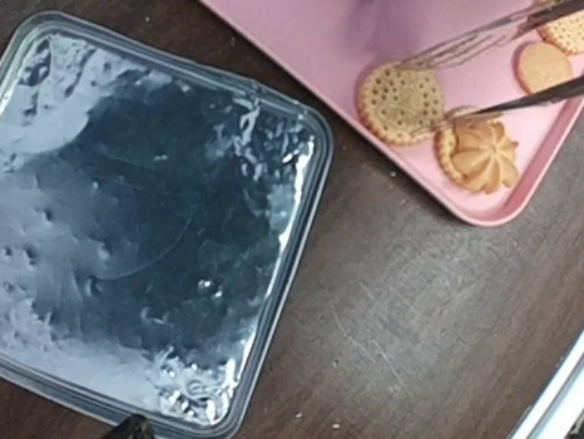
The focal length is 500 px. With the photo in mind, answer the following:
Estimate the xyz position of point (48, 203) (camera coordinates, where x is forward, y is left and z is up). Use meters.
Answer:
(0.240, 0.127, 0.007)

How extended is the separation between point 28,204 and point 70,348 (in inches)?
3.01

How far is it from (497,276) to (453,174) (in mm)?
67

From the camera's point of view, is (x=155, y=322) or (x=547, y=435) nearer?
(x=155, y=322)

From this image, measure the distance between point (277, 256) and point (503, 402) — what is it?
0.166 m

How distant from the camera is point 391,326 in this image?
26.6cm

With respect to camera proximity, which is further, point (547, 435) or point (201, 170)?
point (547, 435)

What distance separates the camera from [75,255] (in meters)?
0.242

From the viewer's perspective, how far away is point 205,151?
0.253 m

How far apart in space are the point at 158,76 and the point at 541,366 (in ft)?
0.932

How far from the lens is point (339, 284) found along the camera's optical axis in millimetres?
263

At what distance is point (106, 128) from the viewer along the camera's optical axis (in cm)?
24.6

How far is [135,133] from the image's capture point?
248 mm

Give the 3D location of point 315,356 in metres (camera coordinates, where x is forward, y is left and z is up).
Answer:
(0.260, -0.012, -0.073)

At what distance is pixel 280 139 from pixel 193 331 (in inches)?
4.24

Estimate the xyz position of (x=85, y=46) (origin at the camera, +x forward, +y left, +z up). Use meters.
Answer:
(0.245, 0.113, 0.090)

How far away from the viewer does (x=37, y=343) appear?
0.236 m

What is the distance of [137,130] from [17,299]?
4.31 inches

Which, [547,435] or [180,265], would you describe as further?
[547,435]

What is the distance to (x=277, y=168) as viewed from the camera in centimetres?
25.7

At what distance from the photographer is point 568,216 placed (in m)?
0.285
